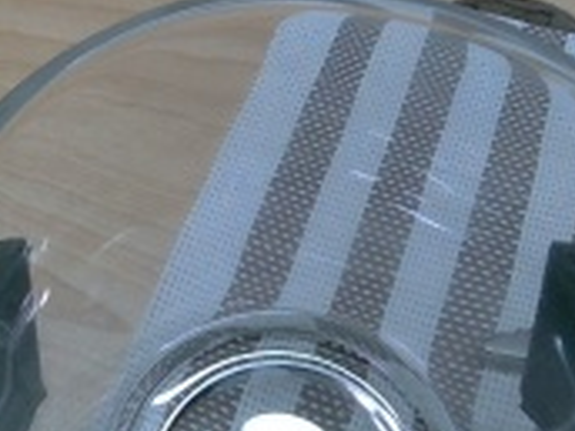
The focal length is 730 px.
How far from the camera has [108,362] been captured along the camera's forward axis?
135 millimetres

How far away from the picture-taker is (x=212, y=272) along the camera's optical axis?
15.5 cm

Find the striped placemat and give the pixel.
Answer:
(549, 152)

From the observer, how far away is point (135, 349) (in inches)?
5.44

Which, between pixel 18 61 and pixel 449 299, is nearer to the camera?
pixel 449 299

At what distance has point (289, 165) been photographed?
0.550 ft

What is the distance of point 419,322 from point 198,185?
0.056 meters

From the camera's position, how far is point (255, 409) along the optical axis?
0.459 feet

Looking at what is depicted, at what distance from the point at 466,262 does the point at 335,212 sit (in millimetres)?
31

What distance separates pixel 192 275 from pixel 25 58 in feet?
0.262

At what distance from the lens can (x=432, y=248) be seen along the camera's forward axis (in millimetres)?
151

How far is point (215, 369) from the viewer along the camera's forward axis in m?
0.144

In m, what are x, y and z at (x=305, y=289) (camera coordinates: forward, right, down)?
(0.154, 0.004, 0.016)

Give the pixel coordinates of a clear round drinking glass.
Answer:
(319,339)

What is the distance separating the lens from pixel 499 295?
0.460 feet

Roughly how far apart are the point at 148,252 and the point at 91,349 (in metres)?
0.027

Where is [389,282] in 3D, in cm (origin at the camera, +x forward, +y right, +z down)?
(15.1, 2.1, 1.4)
